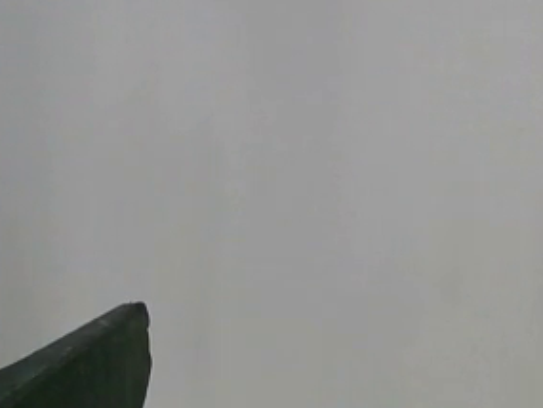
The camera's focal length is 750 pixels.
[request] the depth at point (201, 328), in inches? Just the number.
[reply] 17.0
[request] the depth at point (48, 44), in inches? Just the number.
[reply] 20.0
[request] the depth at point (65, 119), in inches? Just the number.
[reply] 19.2
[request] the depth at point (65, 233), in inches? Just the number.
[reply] 18.2
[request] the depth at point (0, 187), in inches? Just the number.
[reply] 18.9
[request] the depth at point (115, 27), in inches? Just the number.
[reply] 19.9
